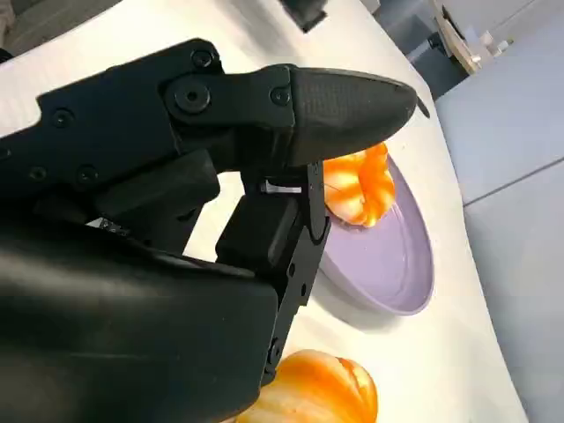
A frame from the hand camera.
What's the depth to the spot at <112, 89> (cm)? 6.4 cm.
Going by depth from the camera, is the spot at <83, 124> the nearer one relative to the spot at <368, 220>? Yep.
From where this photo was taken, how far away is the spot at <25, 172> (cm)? 6.0 cm.
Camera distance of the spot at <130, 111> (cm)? 6.4 cm.
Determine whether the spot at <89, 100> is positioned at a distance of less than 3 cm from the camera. Nope.
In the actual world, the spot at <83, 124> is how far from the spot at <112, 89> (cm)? 0.8 cm.
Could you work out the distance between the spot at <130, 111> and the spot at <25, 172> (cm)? 2.1 cm.
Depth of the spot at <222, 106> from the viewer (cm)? 6.9 cm.
